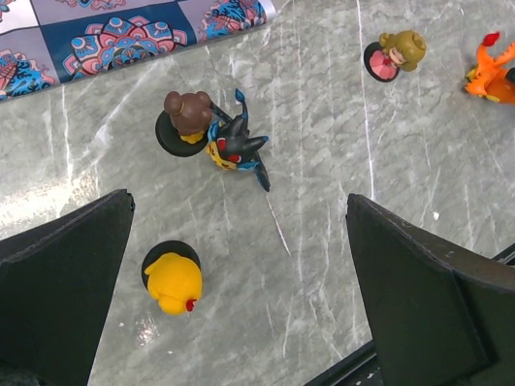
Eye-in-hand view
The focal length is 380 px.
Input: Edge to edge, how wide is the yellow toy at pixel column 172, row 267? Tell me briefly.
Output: Around 1.5 in, I'd say.
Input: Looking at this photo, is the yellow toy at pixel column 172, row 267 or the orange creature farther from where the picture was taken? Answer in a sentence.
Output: The orange creature is more distant.
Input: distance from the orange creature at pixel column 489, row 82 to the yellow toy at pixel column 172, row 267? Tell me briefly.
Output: 15.9 in
